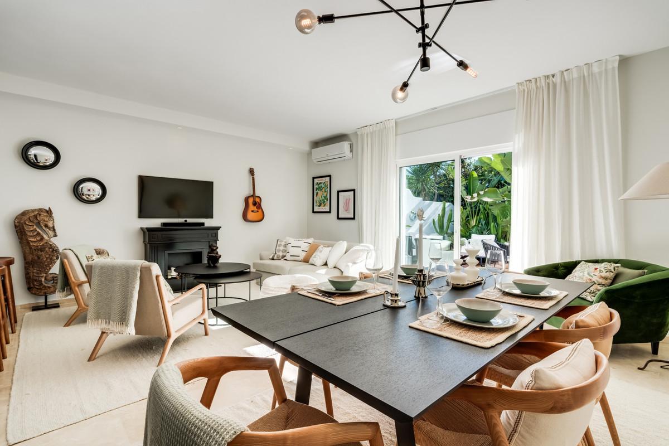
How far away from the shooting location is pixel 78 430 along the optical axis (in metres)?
1.70

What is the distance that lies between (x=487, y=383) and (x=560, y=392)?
5.16 ft

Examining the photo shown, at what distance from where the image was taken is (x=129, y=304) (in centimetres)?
239

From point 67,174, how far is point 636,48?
6269 mm

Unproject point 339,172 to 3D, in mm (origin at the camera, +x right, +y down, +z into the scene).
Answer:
(86, -918, 5996)

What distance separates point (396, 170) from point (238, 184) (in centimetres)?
270

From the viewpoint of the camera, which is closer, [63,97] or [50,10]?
[50,10]

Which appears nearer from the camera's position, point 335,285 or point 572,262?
point 335,285

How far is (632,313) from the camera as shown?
2418 millimetres

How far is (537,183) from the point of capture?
3590 millimetres

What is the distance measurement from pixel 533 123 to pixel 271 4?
9.70 ft

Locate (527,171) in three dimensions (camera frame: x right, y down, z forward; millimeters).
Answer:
(2154, -569, 3674)

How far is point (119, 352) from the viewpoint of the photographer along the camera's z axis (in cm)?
266

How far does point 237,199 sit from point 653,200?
5314 mm

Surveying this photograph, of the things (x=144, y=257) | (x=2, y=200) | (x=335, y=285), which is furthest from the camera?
(x=144, y=257)

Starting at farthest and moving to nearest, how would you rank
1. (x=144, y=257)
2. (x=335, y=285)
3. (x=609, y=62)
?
(x=144, y=257), (x=609, y=62), (x=335, y=285)

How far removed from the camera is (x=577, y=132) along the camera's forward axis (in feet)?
10.9

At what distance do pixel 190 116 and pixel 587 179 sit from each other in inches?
197

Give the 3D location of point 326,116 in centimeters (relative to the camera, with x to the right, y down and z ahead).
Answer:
(-11, -157, 485)

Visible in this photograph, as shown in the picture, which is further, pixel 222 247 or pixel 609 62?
pixel 222 247

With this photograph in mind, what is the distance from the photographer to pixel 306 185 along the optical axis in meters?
6.66

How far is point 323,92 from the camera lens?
12.9ft

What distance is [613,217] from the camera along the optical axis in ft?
10.2
